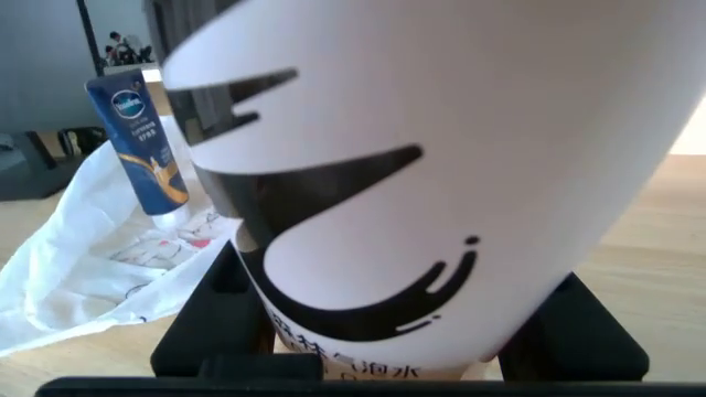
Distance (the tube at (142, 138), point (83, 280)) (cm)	17
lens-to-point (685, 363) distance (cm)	24
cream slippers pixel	Not in frame.
